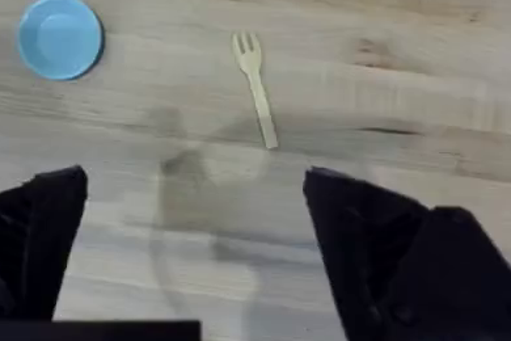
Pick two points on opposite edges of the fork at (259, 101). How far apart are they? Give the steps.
Real size ≈ 11.6 cm
Edges: (242, 32), (271, 149)
Apparent size = sqrt((271 - 242)^2 + (149 - 32)^2) = 121 px
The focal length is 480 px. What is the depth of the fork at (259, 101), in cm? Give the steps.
Distance = focal length * real size / apparent size = 480 * 11.6 / 121 = 46.0 cm
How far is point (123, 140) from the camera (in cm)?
46.2
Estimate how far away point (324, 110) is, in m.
0.46
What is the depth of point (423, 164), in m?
0.46
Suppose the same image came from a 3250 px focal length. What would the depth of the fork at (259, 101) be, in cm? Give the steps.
Distance = focal length * real size / apparent size = 3250 * 11.6 / 121 = 311.6 cm
